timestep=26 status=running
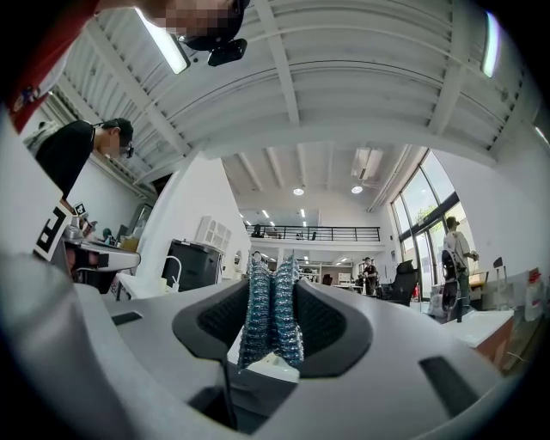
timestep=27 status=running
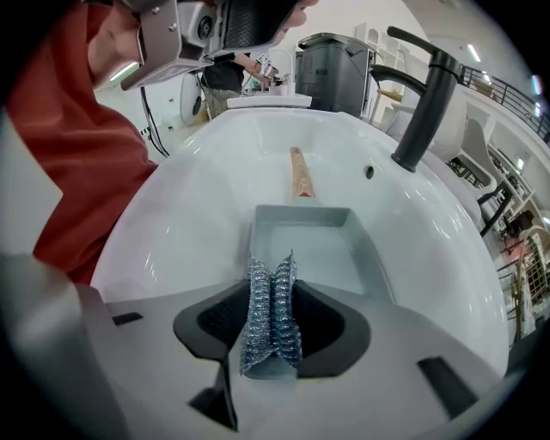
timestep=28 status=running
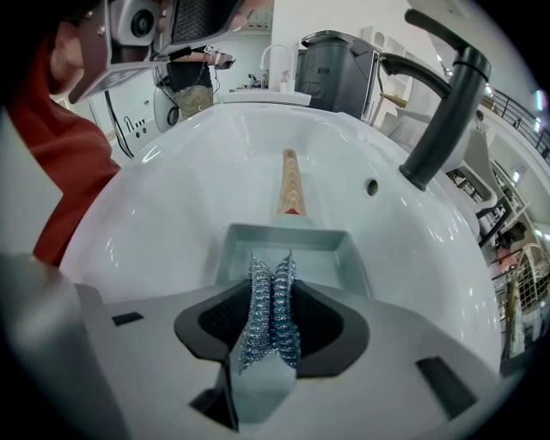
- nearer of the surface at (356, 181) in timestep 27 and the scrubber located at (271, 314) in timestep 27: the scrubber located at (271, 314) in timestep 27
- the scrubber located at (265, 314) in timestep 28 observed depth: 80 mm
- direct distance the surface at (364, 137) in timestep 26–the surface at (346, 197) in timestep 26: 5496 mm
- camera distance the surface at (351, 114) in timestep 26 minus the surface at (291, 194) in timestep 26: -5498 mm
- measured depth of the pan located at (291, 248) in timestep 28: 169 mm
